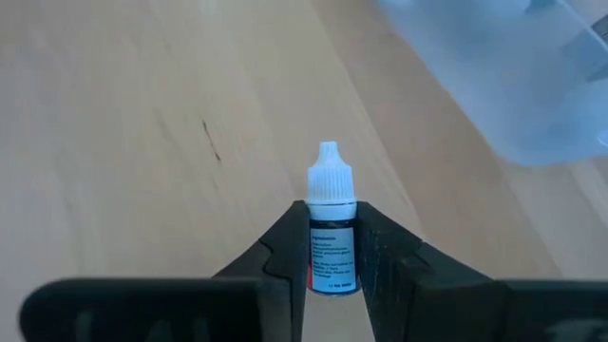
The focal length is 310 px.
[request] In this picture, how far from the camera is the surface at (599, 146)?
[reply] 14.9 centimetres
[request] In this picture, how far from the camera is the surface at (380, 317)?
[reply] 8.0 centimetres
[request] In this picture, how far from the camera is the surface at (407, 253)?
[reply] 6.9 centimetres
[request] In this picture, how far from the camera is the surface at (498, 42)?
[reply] 16.2 centimetres
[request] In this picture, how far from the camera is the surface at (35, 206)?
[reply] 12.5 centimetres
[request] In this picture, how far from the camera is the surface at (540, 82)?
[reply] 15.6 centimetres
